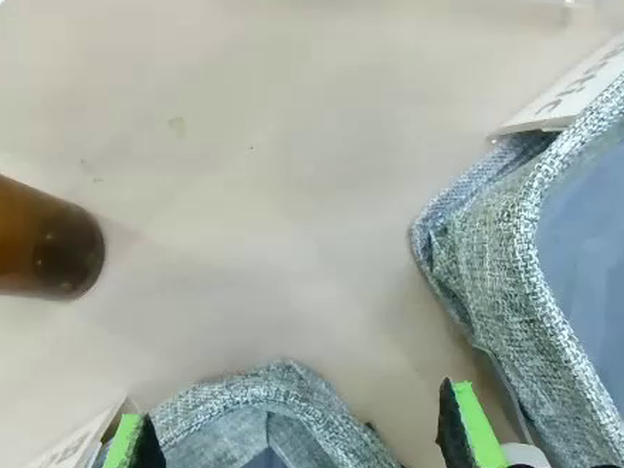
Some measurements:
Input: Estimate the distance between the camera and the spot at pixel column 107, row 352. A rough figure will do. Tell me briefly.
Output: Looks like 10 inches.
Input: I need to know which of the spot at pixel column 143, row 453 and the spot at pixel column 64, row 153 is farther from the camera. Tell me briefly.
Output: the spot at pixel column 64, row 153
Input: Need depth of the spot at pixel column 179, row 332 from the camera. A rough figure will do. Tell me briefly.
Output: About 10 inches from the camera.
